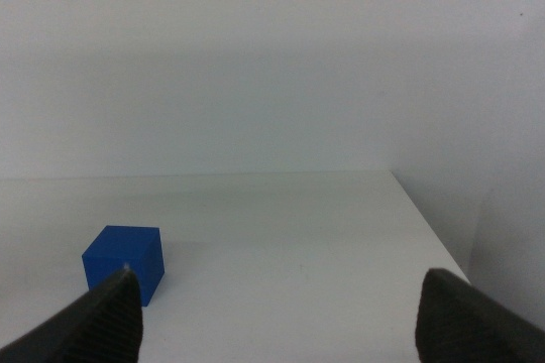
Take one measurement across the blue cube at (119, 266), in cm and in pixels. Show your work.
Physical size ≈ 7.2 cm
Edges: (84, 266), (164, 266)
Size in the image = 164 - 84 = 80 px
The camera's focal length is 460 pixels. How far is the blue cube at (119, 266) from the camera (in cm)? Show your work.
Depth = focal length × physical size / size in the image = 460 × 7.2 / 80 = 41.4 cm
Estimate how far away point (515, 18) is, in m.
0.583
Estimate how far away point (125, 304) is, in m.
0.105
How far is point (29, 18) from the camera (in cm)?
56.5
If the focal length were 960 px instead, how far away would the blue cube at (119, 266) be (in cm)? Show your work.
Depth = focal length × physical size / size in the image = 960 × 7.2 / 80 = 86.4 cm
